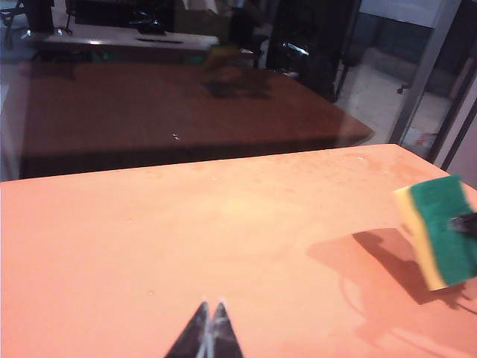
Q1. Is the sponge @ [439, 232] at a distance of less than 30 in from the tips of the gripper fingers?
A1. Yep

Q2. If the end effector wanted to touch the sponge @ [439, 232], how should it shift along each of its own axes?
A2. 7.4 in to the right / 4.6 in down / 7.5 in forward

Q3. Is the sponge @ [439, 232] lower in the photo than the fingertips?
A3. Nope

